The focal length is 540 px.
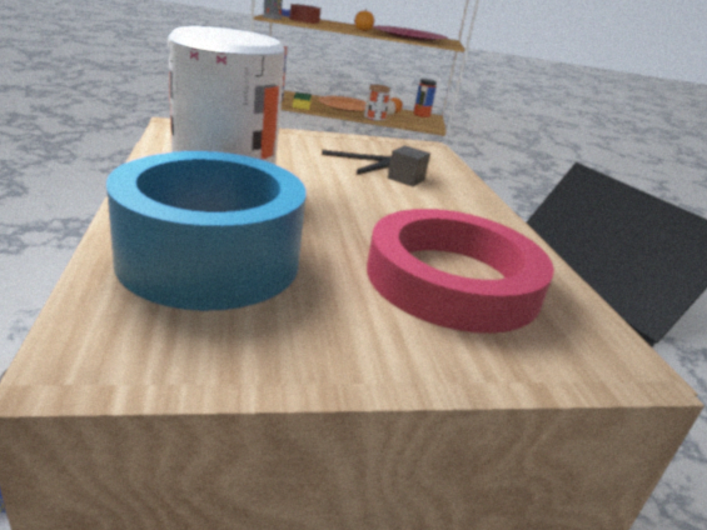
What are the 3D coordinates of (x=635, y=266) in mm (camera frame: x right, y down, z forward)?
(494, 3, 958)

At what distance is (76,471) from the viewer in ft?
0.71

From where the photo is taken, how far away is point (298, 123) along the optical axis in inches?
70.13

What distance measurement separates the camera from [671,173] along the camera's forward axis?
6.152 feet

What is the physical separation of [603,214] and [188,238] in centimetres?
96.3

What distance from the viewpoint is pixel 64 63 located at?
2.07m

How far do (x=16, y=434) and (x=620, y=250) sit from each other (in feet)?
3.27

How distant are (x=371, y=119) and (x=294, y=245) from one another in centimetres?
169.3

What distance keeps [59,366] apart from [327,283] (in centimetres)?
14.2

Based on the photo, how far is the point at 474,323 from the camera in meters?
0.28

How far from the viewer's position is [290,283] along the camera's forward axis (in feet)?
0.99

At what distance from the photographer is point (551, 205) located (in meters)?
1.11

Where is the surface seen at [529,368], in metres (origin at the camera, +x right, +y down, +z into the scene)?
(0.086, 0.051, 0.267)

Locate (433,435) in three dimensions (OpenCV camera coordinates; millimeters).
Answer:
(35, 75, 239)

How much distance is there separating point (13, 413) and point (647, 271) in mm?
977

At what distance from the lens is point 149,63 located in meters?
2.29

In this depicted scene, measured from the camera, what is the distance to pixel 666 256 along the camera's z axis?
3.054ft
